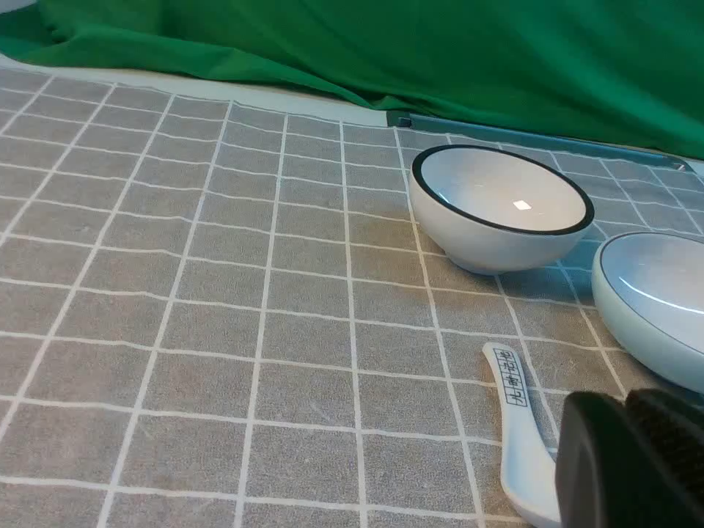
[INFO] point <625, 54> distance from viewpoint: 61.6 centimeters
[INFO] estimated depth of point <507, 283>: 41.1 centimeters
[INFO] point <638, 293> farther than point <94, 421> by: 15.9 centimeters
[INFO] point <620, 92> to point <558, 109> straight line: 5.8 centimeters
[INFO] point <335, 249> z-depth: 40.7 centimeters
